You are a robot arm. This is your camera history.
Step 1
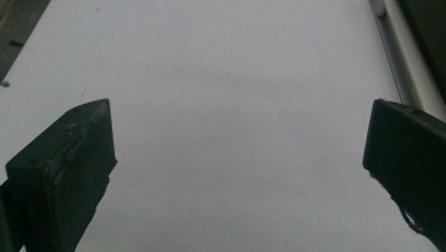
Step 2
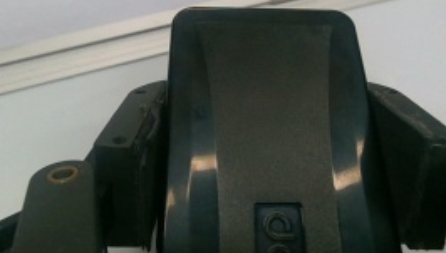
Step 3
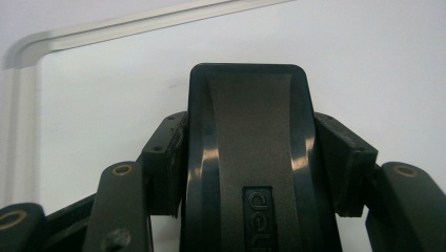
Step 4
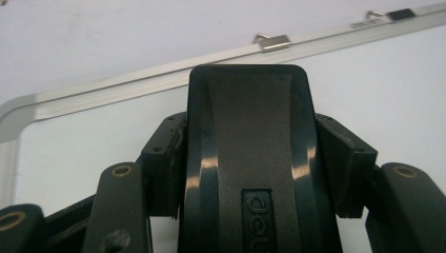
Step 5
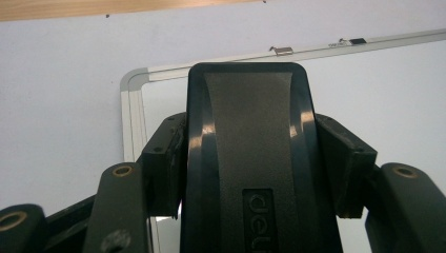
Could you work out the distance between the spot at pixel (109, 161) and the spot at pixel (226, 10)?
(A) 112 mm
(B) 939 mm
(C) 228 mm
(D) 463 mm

(C) 228 mm

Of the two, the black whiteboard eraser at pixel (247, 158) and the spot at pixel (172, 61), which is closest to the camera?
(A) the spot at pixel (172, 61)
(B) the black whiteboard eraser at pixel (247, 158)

(B) the black whiteboard eraser at pixel (247, 158)

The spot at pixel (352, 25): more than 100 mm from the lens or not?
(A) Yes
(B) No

(A) Yes

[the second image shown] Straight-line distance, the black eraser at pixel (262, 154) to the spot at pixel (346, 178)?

18 mm

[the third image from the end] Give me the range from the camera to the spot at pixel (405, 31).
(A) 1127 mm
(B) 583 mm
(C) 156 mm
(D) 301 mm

(C) 156 mm

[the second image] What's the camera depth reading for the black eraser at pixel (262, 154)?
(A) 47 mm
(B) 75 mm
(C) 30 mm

(B) 75 mm

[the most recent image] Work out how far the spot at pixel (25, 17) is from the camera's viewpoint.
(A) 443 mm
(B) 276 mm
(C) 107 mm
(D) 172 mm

(B) 276 mm

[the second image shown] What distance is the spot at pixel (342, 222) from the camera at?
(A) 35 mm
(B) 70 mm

(B) 70 mm

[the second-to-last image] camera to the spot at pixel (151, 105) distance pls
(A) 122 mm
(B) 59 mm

(A) 122 mm

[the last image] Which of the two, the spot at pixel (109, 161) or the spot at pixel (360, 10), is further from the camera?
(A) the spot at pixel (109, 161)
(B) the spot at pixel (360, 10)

(B) the spot at pixel (360, 10)

